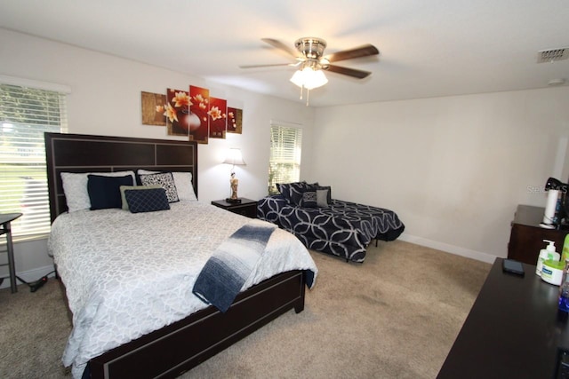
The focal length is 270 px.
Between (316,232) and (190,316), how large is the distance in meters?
2.46

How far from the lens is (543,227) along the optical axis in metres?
2.43

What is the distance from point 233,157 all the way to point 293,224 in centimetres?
141

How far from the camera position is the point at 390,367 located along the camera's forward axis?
76.3 inches

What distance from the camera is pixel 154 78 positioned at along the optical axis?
343cm

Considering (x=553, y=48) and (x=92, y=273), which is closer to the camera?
(x=92, y=273)

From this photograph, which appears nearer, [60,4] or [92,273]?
[92,273]

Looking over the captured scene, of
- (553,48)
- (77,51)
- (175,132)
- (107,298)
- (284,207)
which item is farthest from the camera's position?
(284,207)

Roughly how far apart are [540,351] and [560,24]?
85.9 inches

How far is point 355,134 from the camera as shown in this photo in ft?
17.2

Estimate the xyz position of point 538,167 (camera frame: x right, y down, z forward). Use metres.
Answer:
(3.33, -0.29, 3.54)

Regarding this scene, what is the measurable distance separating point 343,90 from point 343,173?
181 cm

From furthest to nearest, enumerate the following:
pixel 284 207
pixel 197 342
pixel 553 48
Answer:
pixel 284 207, pixel 553 48, pixel 197 342

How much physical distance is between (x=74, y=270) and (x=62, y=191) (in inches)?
63.6

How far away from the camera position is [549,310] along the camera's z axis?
1.15 meters

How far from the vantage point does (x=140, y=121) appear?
339 centimetres

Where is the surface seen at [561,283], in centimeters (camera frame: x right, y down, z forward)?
(129, 44, 126)

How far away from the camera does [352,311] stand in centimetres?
258

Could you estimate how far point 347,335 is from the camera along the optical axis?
226 cm

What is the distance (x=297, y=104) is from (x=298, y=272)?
3.83m

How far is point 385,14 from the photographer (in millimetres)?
1850

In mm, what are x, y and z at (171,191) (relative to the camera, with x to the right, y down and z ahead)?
(-1408, 22, 3348)

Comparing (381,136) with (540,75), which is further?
(381,136)
